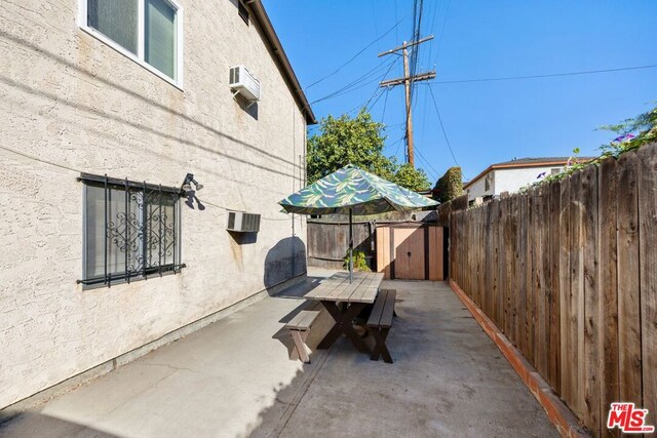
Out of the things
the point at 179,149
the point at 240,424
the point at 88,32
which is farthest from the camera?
the point at 179,149

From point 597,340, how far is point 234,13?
6.81 m

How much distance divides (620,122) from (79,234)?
5.53 meters

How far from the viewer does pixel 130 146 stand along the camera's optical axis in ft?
11.1

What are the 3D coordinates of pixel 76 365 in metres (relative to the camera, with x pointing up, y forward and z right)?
(-1.36, 2.78, -2.33)

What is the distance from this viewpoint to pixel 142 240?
3537 mm

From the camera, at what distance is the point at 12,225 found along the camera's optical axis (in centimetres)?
235

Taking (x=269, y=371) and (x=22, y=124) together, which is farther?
(x=269, y=371)

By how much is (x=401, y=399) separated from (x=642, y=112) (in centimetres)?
414

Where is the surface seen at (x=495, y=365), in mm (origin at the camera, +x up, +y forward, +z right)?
(-1571, 3217, 1785)

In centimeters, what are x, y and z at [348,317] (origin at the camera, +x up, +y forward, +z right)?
(-116, 353, 23)

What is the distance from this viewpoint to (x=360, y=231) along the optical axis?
33.5ft

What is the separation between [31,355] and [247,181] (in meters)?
3.98

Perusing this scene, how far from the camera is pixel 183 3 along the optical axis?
421 cm

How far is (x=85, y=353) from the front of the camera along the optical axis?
287cm

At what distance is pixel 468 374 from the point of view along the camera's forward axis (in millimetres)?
3027

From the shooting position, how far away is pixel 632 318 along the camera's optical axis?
5.05 ft

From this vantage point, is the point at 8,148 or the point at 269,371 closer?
the point at 8,148

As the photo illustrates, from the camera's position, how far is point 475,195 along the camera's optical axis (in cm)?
2356

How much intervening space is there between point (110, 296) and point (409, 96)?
13.2 meters

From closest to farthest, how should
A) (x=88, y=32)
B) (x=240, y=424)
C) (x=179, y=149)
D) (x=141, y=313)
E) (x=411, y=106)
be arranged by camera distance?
(x=240, y=424) → (x=88, y=32) → (x=141, y=313) → (x=179, y=149) → (x=411, y=106)

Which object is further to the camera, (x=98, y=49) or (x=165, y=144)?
(x=165, y=144)

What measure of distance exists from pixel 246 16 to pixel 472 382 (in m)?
7.21
